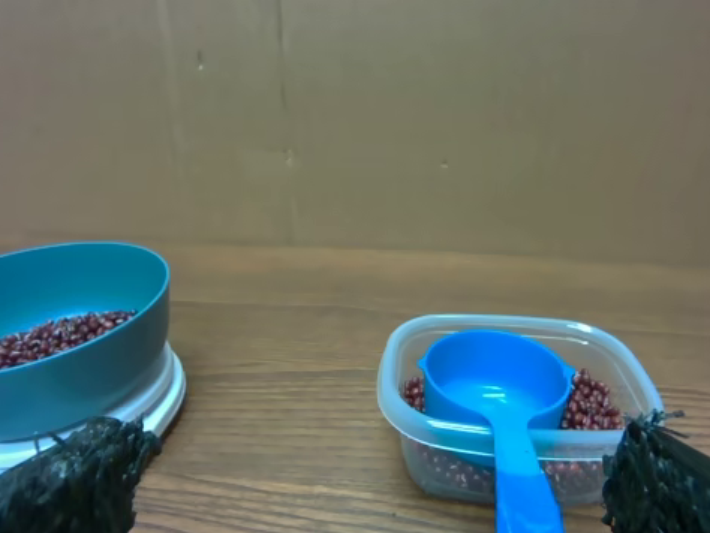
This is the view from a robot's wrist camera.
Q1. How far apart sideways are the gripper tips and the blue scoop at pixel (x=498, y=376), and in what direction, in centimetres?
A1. 7.7 centimetres to the right to line up with the blue scoop at pixel (x=498, y=376).

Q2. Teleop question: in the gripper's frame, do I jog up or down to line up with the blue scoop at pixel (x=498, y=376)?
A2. In the gripper's frame, the vertical direction toward the blue scoop at pixel (x=498, y=376) is down.

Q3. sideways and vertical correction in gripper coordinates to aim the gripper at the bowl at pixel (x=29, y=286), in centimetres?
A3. To line the gripper up with the bowl at pixel (x=29, y=286) in its own frame, it should move 27.2 centimetres to the left and 9.6 centimetres down.

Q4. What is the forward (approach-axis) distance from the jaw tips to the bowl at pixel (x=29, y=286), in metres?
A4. The bowl at pixel (x=29, y=286) is 0.255 metres ahead.

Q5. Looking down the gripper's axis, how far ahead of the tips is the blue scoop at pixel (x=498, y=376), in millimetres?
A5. I'd say 198 millimetres.

